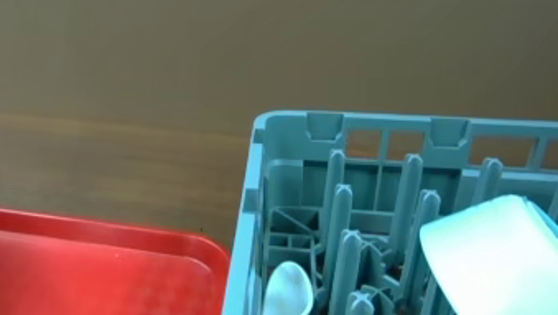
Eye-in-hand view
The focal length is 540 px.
- From where this photo was taken, how far away is the spot at (78, 248)? No need to be exact. Write numbers in words.
- Forty-two centimetres
- Ranking the spot at (107, 48) and the spot at (371, 211) by distance from the camera, which comes out farther?
- The spot at (107, 48)
- How far is the white spoon at (283, 304) from me, looking through this camera? No need to be exact. Write numbers in words.
- Thirty-three centimetres
- When you look at this picture and think about how far things are from the camera, which would you say is nearer, the spot at (116, 139) or the spot at (455, 248)?
- The spot at (455, 248)
- quick q: the spot at (359, 164) under 24 centimetres from the cam?
- No
- Less than 100 centimetres between the lens and the spot at (13, 71)?
- Yes
- How far from the spot at (107, 48) is the white spoon at (283, 304)? No need to be exact. Write numbers in words.
- Forty-three centimetres
- Compute the norm of the vector from the spot at (371, 211) to the spot at (13, 71). No need to be exact. Write numbers in words.
- Forty-nine centimetres
